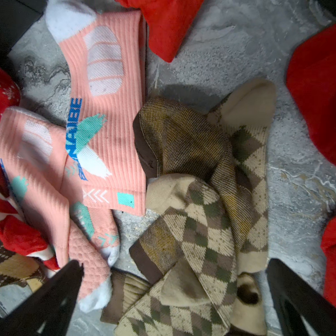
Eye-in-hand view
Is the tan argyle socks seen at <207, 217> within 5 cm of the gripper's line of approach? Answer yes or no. yes
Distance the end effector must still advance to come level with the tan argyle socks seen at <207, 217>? ~5.9 cm
